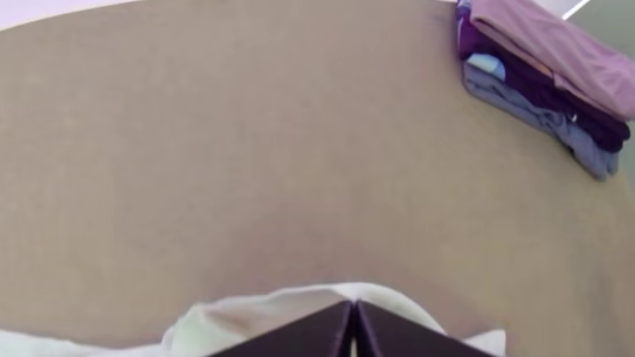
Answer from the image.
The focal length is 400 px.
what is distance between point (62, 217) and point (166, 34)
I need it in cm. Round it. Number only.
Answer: 20
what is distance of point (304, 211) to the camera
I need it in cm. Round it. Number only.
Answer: 34
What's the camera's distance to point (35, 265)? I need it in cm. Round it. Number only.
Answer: 25
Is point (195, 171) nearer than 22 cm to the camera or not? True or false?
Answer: false
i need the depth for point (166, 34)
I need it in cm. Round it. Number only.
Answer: 36
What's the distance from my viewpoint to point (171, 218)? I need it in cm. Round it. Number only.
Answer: 30
